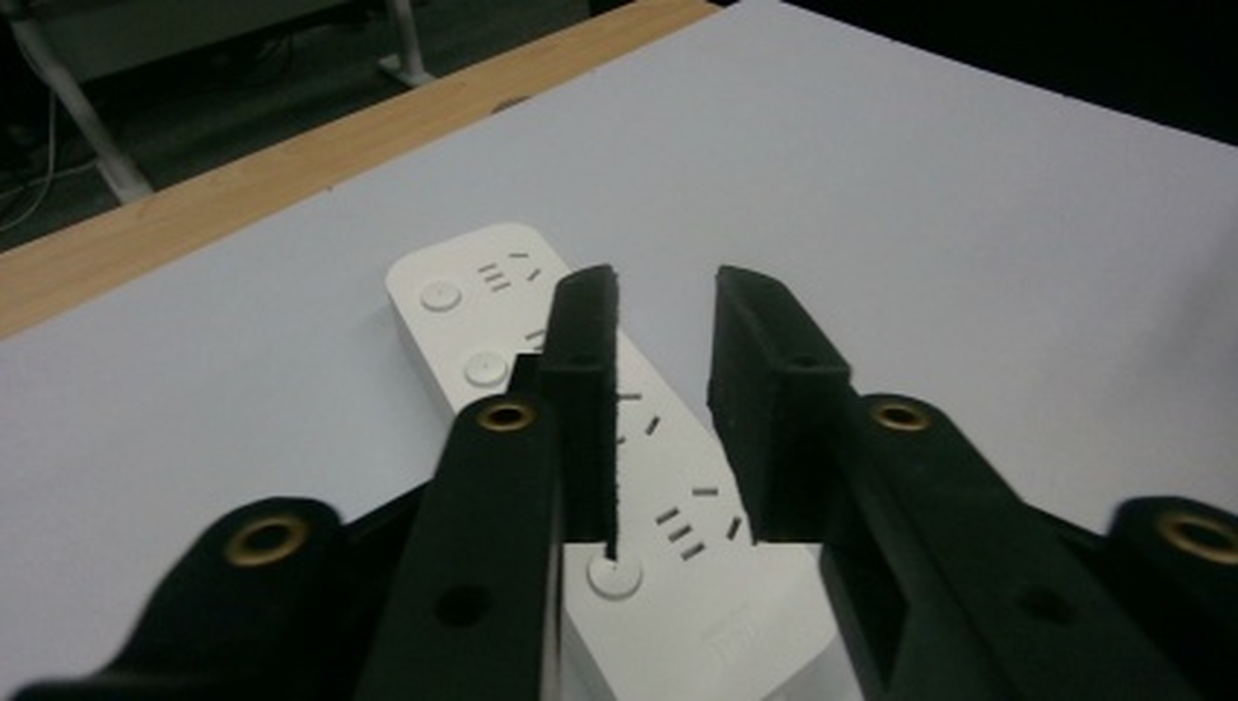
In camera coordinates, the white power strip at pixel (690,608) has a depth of 17.0 cm.
